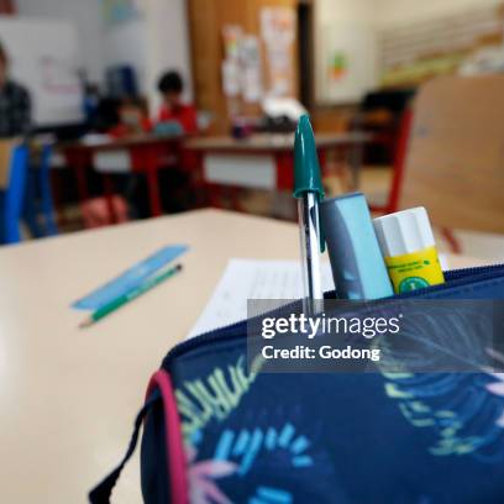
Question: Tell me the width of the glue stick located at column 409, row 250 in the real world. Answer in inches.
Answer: 1in

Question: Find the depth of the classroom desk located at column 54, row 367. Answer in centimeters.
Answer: Approximately 40cm.

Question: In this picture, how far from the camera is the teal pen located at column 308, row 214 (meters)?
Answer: That's 0.27m.

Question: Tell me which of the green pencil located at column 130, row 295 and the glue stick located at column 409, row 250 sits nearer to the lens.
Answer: The glue stick, I think.

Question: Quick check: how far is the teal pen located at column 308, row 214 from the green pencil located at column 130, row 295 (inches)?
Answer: roughly 10in

